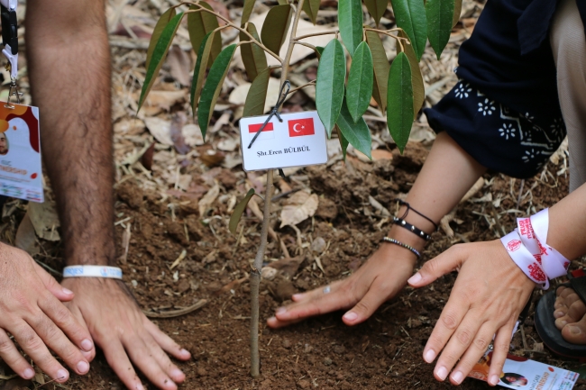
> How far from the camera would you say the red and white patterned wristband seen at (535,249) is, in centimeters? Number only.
94.0
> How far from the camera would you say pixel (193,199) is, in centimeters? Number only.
130.7
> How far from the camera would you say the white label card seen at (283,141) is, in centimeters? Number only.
90.6
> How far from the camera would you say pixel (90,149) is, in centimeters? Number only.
114.8
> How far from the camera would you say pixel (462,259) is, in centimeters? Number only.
95.5
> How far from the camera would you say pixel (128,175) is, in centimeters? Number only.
133.2
